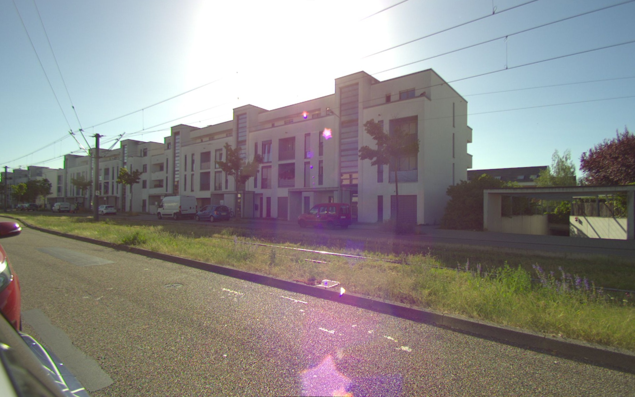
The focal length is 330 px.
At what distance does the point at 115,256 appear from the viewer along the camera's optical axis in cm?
895

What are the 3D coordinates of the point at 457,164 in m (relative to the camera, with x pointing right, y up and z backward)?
(14.18, 3.15, -32.24)

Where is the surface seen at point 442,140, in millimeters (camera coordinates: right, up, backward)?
(11376, 4880, -28885)

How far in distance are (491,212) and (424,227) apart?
469 cm

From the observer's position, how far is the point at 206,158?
46.6 meters

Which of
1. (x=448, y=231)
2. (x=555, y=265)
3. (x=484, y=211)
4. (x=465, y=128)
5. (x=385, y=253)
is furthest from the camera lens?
(x=465, y=128)

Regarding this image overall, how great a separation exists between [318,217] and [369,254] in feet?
39.8

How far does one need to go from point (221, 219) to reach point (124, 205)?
1793 inches

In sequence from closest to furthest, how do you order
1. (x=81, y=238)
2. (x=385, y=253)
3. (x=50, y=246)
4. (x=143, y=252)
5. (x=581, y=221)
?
(x=143, y=252), (x=385, y=253), (x=50, y=246), (x=81, y=238), (x=581, y=221)

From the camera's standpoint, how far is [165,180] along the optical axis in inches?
2046

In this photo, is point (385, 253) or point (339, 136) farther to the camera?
point (339, 136)

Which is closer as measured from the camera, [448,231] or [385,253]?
[385,253]

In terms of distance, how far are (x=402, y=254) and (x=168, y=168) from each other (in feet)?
160

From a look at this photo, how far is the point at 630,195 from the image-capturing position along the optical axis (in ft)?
52.0

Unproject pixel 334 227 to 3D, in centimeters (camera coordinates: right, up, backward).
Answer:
(142, -188, -2145)

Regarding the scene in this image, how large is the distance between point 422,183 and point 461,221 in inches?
193

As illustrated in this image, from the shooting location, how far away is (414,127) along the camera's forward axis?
27639 millimetres

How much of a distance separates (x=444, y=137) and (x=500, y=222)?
10.2 meters

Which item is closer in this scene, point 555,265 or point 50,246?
point 555,265

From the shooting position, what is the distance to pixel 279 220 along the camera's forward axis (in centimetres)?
3107

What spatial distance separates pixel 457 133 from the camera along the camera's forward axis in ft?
106

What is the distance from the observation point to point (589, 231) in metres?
24.6

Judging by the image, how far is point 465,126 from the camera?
1363 inches
